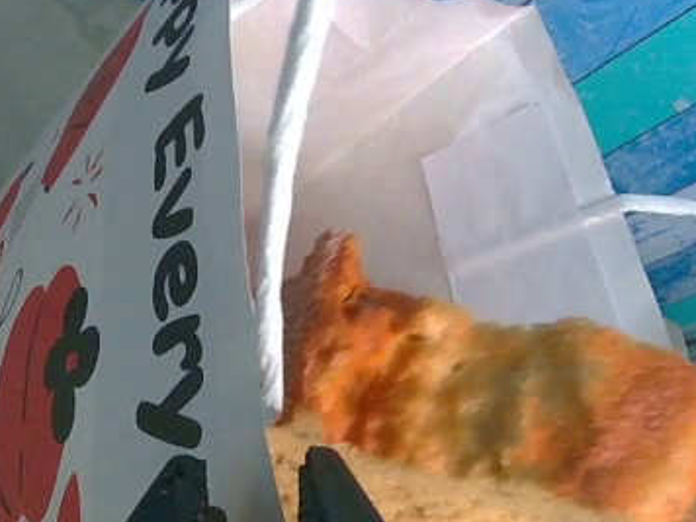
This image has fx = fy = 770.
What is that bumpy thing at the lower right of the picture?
It's a bumpy orange-brown item that looks like a piece of baked or fried food, possibly a toy.
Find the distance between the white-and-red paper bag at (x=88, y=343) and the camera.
Close to 0.147 m.
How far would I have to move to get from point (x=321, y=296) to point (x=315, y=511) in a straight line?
About 0.042 m apart.
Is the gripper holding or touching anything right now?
Possibly the bag's side, but it's unclear
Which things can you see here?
I can see an open white paper bag with red and black printing and white cord handles, a bumpy orange-brown food-like item, a tan surface beneath it, dark gripper tips, and blue and teal boards.
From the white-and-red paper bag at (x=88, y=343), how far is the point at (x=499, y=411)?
0.081 m
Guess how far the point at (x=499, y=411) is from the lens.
Depth: 0.112 m.
